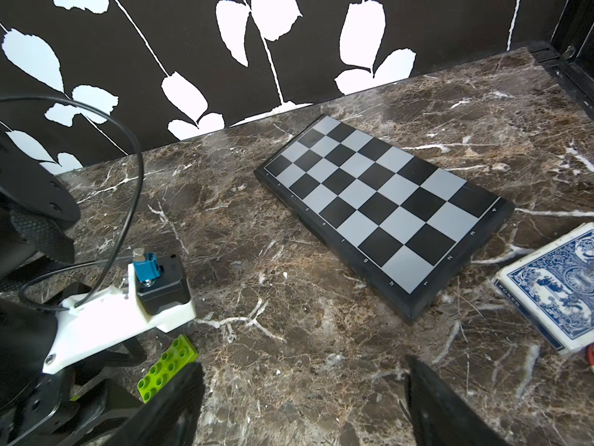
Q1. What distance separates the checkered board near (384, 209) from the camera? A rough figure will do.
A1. The checkered board near (384, 209) sits about 11 inches away.

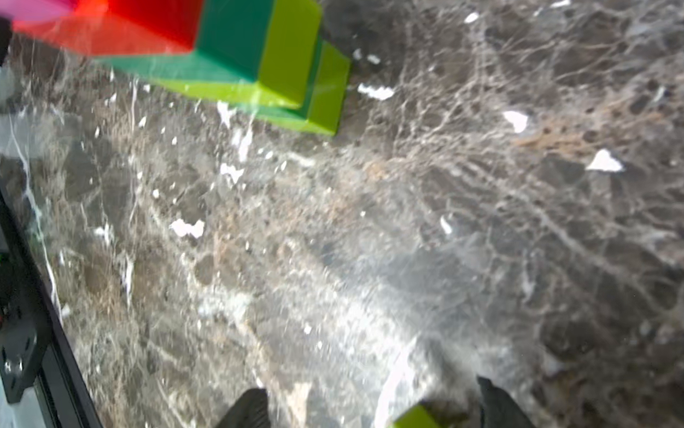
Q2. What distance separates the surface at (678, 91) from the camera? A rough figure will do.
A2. The surface at (678, 91) sits about 4 inches away.

